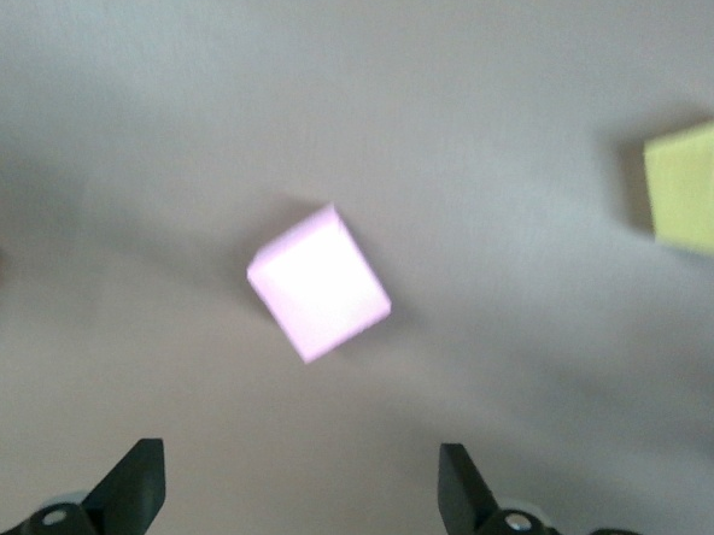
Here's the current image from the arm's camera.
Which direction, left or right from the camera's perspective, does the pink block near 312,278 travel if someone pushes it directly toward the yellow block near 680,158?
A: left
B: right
B
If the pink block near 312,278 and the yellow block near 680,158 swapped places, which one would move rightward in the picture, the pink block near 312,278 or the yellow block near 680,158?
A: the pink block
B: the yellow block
A
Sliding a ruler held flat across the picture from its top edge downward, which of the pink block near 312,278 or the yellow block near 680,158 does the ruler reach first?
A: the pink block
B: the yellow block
B
